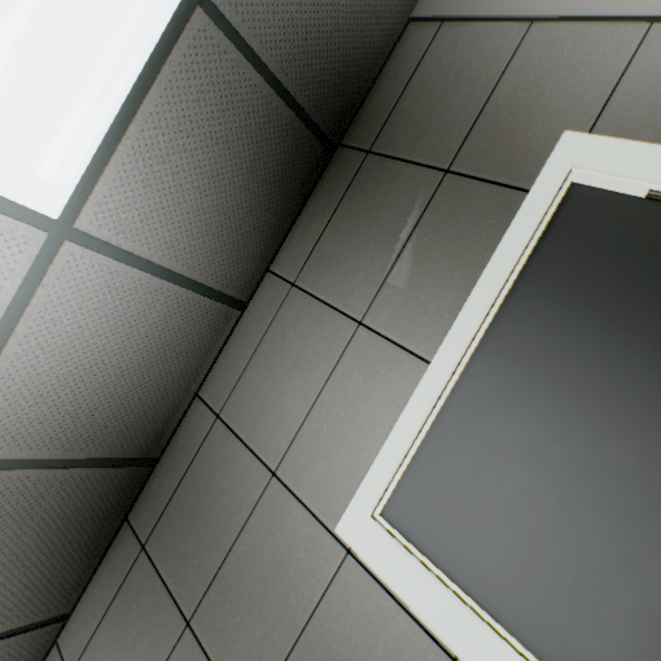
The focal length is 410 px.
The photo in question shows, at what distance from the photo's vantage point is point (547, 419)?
143cm

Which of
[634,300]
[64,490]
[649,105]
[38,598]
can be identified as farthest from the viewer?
[38,598]

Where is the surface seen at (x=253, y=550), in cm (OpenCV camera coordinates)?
(-35, 99, 194)

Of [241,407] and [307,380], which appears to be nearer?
[307,380]

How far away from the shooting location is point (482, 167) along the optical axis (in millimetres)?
1797

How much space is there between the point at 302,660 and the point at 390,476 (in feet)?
2.63

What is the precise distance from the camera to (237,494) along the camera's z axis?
6.78 ft

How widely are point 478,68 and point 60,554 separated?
126 inches

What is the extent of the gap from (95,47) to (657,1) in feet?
6.88

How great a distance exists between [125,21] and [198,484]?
2.03 m

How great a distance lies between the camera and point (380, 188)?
2.07 meters

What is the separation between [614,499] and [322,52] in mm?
2172

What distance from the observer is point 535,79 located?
176cm

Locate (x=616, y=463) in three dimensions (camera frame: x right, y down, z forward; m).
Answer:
(0.89, 0.41, 1.30)

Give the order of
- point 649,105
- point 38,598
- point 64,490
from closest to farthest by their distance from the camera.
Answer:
point 649,105 → point 64,490 → point 38,598

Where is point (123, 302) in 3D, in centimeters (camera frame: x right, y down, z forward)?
(-90, -13, 182)

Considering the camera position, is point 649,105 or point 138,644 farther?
point 138,644

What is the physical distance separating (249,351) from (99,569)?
1534mm

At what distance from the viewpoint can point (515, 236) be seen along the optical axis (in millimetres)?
1623

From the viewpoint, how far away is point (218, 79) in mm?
1668

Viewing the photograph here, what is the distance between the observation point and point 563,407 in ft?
4.62

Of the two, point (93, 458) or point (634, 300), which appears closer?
point (634, 300)

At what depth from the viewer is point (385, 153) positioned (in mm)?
2105
